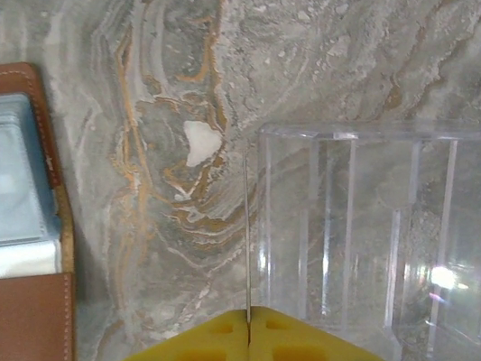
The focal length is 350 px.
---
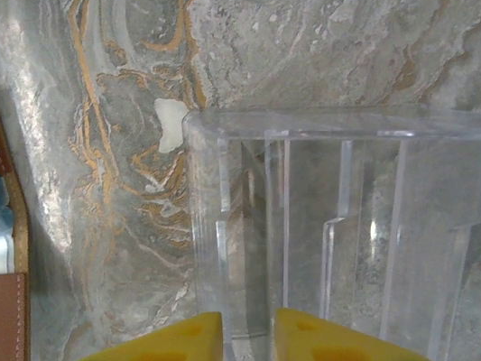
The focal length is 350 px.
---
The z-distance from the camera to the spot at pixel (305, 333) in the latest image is 73 millimeters.
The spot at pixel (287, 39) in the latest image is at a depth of 132 millimeters.
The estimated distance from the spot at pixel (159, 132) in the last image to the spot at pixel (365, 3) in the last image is 90 millimeters.
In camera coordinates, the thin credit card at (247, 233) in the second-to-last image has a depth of 175 millimeters.
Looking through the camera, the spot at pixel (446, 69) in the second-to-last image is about 158 millimeters away.
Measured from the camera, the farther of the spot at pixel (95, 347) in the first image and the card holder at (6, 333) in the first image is the spot at pixel (95, 347) in the first image.
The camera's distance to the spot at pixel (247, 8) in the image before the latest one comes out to 156 millimeters.
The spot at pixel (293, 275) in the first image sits 179 millimeters from the camera.
